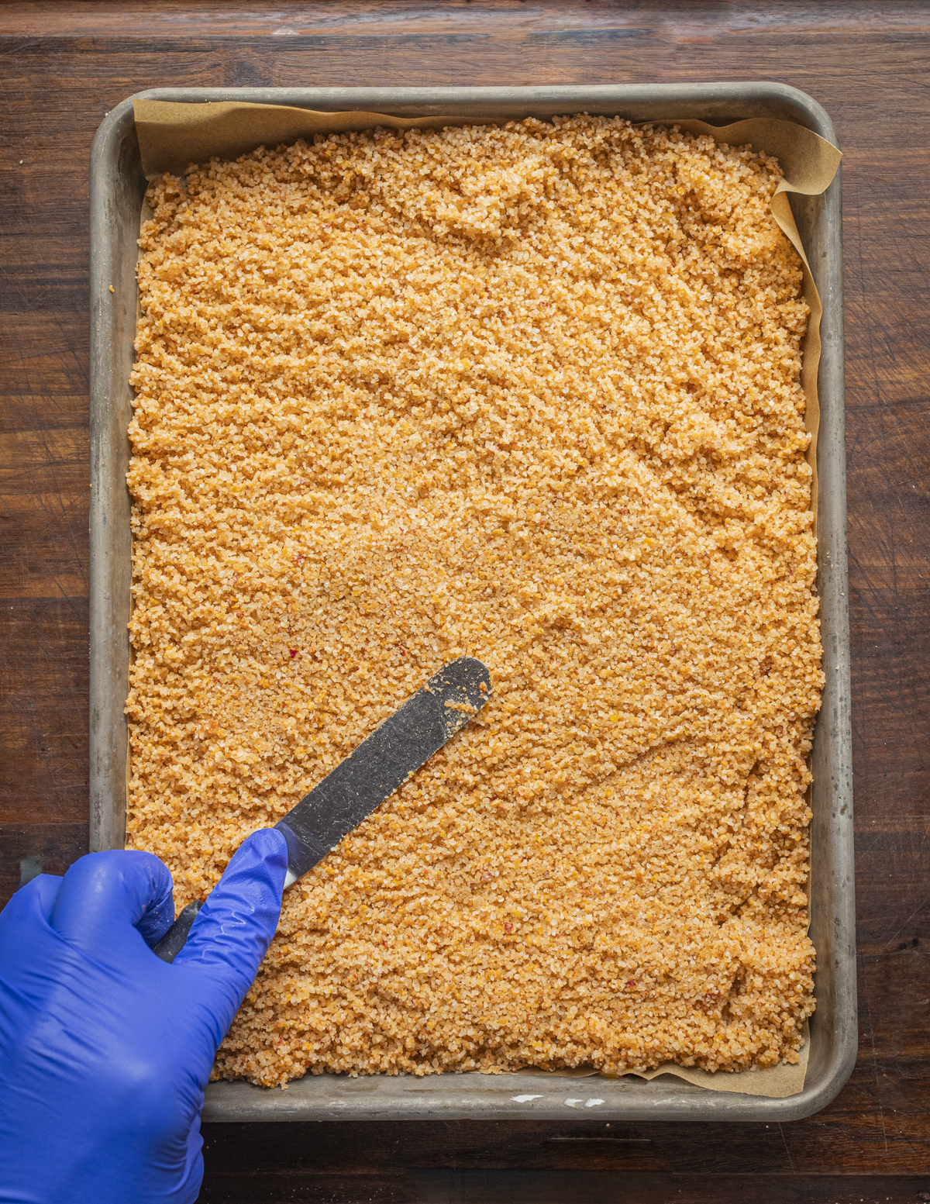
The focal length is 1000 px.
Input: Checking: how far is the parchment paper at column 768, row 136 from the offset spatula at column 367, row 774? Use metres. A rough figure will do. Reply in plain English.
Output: My estimate is 0.34 m.
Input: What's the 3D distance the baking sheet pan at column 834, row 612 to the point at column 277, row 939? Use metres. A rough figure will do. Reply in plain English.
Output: Roughly 0.29 m.
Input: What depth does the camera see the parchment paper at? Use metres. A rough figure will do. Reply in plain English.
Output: Somewhere near 0.45 m.
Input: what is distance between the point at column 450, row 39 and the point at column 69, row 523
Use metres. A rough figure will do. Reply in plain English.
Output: 0.30 m or so.
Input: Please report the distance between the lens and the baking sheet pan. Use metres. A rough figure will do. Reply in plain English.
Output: Roughly 0.44 m from the viewpoint.
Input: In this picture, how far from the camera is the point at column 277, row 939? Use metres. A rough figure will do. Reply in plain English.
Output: The point at column 277, row 939 sits about 0.45 m away.
